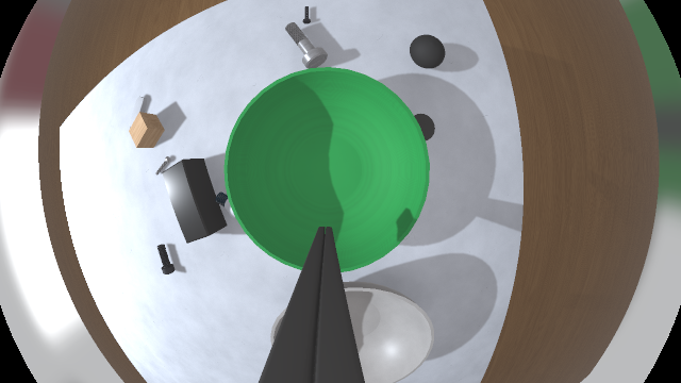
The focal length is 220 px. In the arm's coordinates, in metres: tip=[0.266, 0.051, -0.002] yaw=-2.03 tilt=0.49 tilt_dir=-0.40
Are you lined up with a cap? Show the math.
Cap: at (426, 126)
Going straight down, the gripper lands at: (332, 210)
Error right in the picture ≈ 0.080 m
Error up in the picture ≈ 0.077 m
Picture right, in the arm's axes = (cos(yaw), sin(yaw)) = (cos(-2.03), sin(-2.03)) = (-0.443, -0.896)
Picture up, in the arm's axes = (-sin(yaw), cos(yaw)) = (0.896, -0.443)
Move = error right × picture right + error up × picture up = 0.080 × (-0.443, -0.896) + 0.077 × (0.896, -0.443) = (0.034, -0.106) m
Target = tip + move = (0.266, 0.051) + (0.034, -0.106) = (0.300, -0.055) m
Distance to move = √(0.034² + (-0.106)²) = 0.111 m
Lined up (within 0.02 m)? 0.111 ≥ 0.02, so no
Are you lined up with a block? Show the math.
Block: at (194, 199)
Going straight down, the gripper lands at: (332, 210)
Error right in the picture ≈ -0.125 m
Error up in the picture ≈ 0.012 m
Picture right, in the arm's axes = (cos(yaw), sin(yaw)) = (cos(-2.03), sin(-2.03)) = (-0.443, -0.896)
Picture up, in the arm's axes = (-sin(yaw), cos(yaw)) = (0.896, -0.443)
Move = error right × picture right + error up × picture up = -0.125 × (-0.443, -0.896) + 0.012 × (0.896, -0.443) = (0.066, 0.107) m
Target = tip + move = (0.266, 0.051) + (0.066, 0.107) = (0.332, 0.158) m
Distance to move = √(0.066² + 0.107²) = 0.126 m
Lined up (within 0.02 m)? 0.126 ≥ 0.02, so no
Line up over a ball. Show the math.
Ball: at (427, 51)
Going straight down, the gripper lands at: (332, 210)
Error right in the picture ≈ 0.078 m
Error up in the picture ≈ 0.141 m
Picture right, in the arm's axes = (cos(yaw), sin(yaw)) = (cos(-2.03), sin(-2.03)) = (-0.443, -0.896)
Picture up, in the arm's axes = (-sin(yaw), cos(yaw)) = (0.896, -0.443)
Move = error right × picture right + error up × picture up = 0.078 × (-0.443, -0.896) + 0.141 × (0.896, -0.443) = (0.092, -0.132) m
Target = tip + move = (0.266, 0.051) + (0.092, -0.132) = (0.358, -0.081) m
Distance to move = √(0.092² + (-0.132)²) = 0.161 m
Already lined up (within 0.02 m)? 0.161 ≥ 0.02, so no
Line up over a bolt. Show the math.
Bolt: at (311, 53)
Going straight down, the gripper lands at: (332, 210)
Error right in the picture ≈ -0.020 m
Error up in the picture ≈ 0.138 m
Picture right, in the arm's axes = (cos(yaw), sin(yaw)) = (cos(-2.03), sin(-2.03)) = (-0.443, -0.896)
Picture up, in the arm's axes = (-sin(yaw), cos(yaw)) = (0.896, -0.443)
Move = error right × picture right + error up × picture up = -0.020 × (-0.443, -0.896) + 0.138 × (0.896, -0.443) = (0.133, -0.043) m
Target = tip + move = (0.266, 0.051) + (0.133, -0.043) = (0.399, 0.008) m
Distance to move = √(0.133² + (-0.043)²) = 0.140 m
Already lined up (within 0.02 m)? 0.140 ≥ 0.02, so no
